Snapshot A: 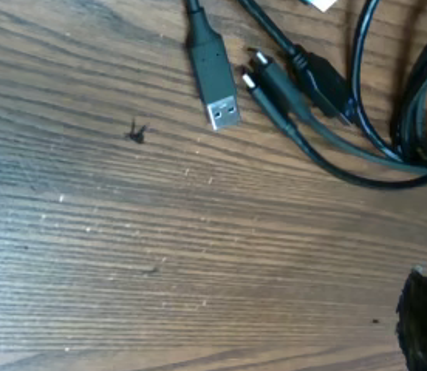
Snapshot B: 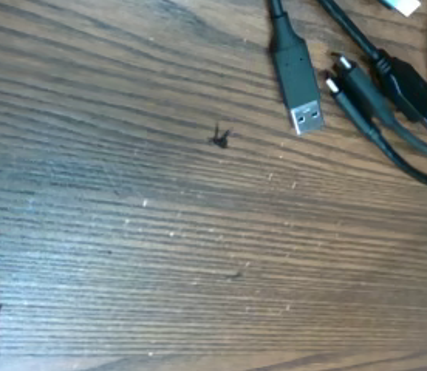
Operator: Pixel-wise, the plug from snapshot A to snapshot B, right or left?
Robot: Right
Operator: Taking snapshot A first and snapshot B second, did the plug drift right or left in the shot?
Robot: Right
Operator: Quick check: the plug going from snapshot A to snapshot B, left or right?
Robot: Right
